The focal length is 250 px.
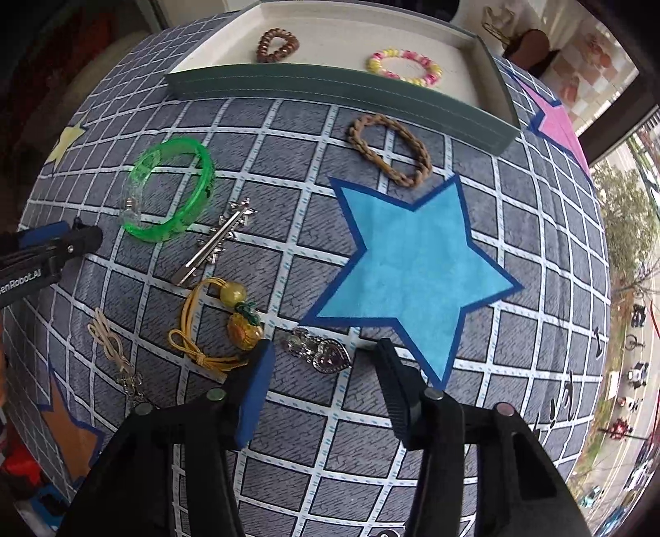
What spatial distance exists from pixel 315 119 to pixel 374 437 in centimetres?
20.4

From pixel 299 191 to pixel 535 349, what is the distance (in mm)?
188

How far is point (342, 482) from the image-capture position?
0.366 feet

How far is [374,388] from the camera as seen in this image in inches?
4.82

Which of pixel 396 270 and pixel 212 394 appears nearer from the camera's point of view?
pixel 212 394

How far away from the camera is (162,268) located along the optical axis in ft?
0.441

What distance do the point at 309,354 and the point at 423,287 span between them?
70mm

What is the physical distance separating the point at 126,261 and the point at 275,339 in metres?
0.119

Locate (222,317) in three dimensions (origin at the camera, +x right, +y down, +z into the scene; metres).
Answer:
(-0.055, 0.019, 0.130)

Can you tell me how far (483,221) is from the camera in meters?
0.139

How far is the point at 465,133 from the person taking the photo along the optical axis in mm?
143

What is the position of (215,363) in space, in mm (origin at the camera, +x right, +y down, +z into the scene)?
(-57, 43, 122)

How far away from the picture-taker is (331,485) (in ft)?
0.365

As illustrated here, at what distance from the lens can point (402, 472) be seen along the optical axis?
4.40 inches

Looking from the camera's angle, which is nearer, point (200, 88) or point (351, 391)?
point (351, 391)

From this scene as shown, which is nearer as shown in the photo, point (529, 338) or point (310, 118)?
point (529, 338)

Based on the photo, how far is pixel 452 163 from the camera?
146 mm

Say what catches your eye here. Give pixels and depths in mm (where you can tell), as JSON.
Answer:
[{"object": "brown coil tie", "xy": [277, 45]}, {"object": "brown braided bracelet", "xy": [390, 149]}, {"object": "yellow cord charm", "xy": [234, 319]}, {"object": "pink-yellow bead bracelet", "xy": [406, 68]}, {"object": "tray", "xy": [330, 89], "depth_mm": 141}, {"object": "thin beige cord", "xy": [109, 343]}]
